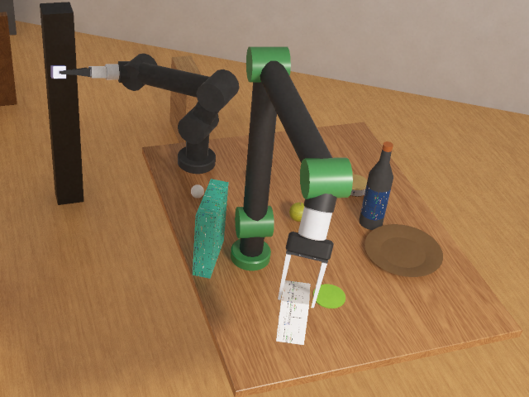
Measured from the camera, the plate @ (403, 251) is 252 cm away.
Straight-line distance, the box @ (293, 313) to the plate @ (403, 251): 82 cm.
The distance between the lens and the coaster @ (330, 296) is 233 cm.
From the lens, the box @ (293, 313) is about 178 cm away.
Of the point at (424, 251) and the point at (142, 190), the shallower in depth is the point at (424, 251).
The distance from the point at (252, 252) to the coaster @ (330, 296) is 26 cm.
